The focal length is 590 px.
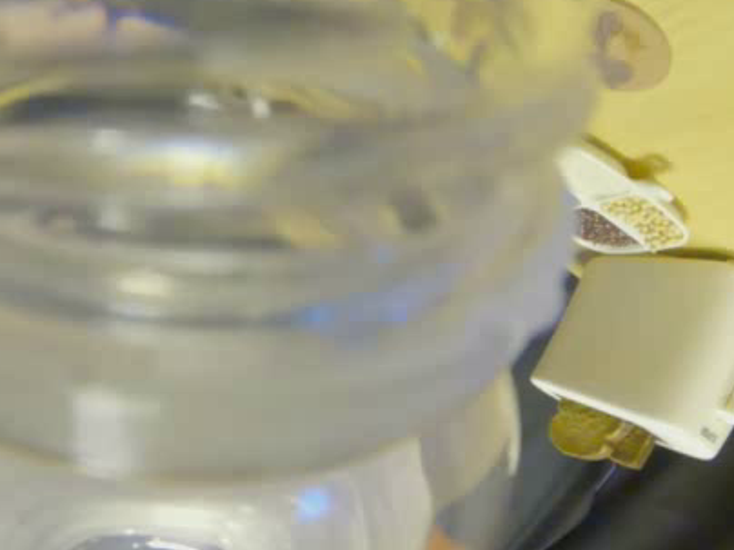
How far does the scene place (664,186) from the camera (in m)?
0.399

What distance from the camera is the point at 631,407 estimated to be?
1.431 feet

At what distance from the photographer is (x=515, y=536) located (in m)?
0.900

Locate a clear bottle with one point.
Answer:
(164, 329)

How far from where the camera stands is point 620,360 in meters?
0.475

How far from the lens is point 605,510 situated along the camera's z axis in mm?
879

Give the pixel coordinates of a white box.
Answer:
[665, 351]

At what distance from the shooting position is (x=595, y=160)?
412mm
